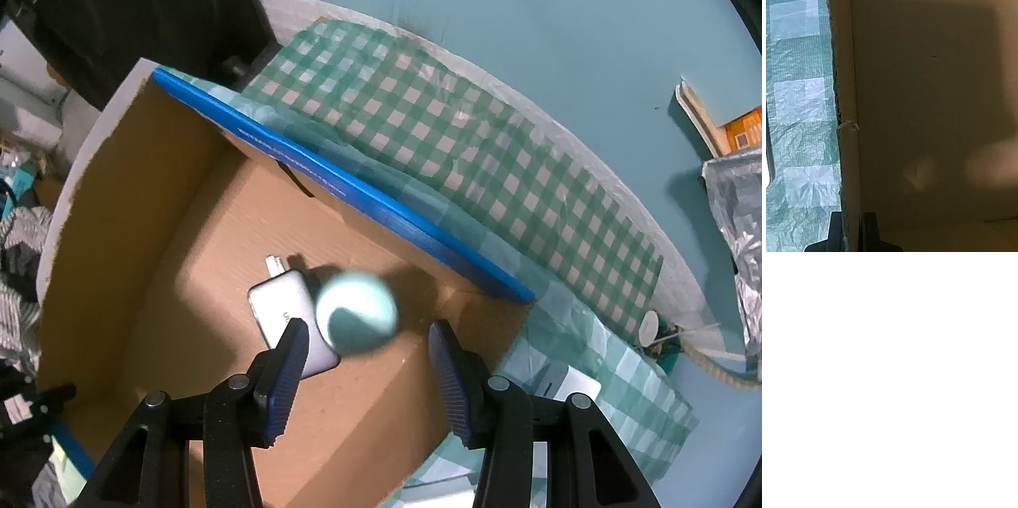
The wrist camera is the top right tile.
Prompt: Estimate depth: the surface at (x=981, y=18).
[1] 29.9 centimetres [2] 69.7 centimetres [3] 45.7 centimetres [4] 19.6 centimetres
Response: [4]

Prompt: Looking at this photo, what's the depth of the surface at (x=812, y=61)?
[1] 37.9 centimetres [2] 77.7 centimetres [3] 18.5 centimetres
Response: [3]

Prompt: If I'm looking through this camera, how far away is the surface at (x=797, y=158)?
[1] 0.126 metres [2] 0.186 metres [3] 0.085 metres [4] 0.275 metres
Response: [2]

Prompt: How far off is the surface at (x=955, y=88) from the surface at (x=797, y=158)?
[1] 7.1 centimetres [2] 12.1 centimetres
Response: [2]

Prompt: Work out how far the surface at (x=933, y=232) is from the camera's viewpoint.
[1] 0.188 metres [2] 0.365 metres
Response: [1]

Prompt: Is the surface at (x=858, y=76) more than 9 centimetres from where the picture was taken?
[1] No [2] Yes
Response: [2]

